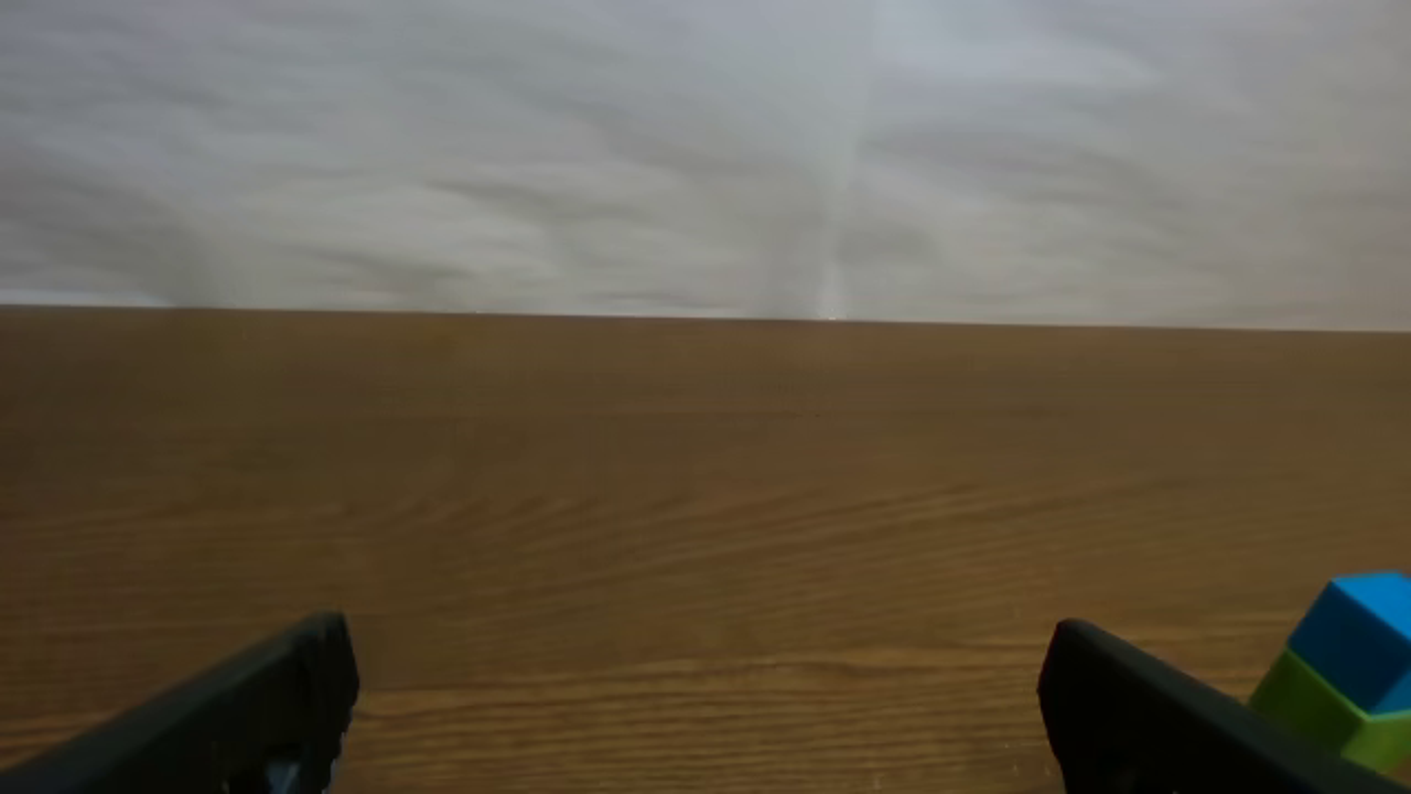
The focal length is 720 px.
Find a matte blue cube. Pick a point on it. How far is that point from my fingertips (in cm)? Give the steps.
Where the fingertips would meet: at (691, 663), depth ≈ 9.6 cm
Matte blue cube: at (1350, 640), depth ≈ 21.2 cm
Ahead = object depth − fingertip depth = 21.2 − 9.6 = 11.6 cm
Right of the fingertips ≈ 19.7 cm
Down from the fingertips ≈ 3.6 cm
Straight-line distance = √(ahead² + right² + down²) = √(11.6² + 19.7² + 3.6²) = 23.1 cm
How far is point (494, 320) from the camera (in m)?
0.61
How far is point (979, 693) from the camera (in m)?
0.32
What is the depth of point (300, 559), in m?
0.35
